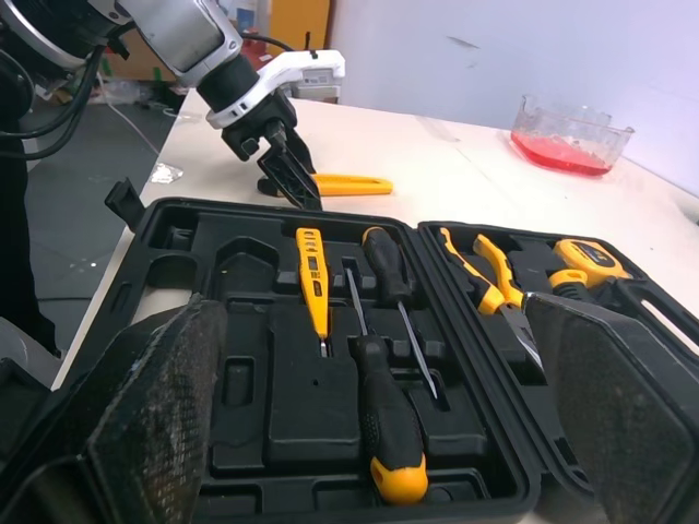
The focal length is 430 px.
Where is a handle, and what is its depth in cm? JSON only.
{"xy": [382, 251], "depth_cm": 30.6}
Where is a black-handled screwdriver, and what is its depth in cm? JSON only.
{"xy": [389, 423], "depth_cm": 18.6}
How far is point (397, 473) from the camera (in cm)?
17.0
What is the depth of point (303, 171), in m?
0.38
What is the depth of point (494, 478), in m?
0.18
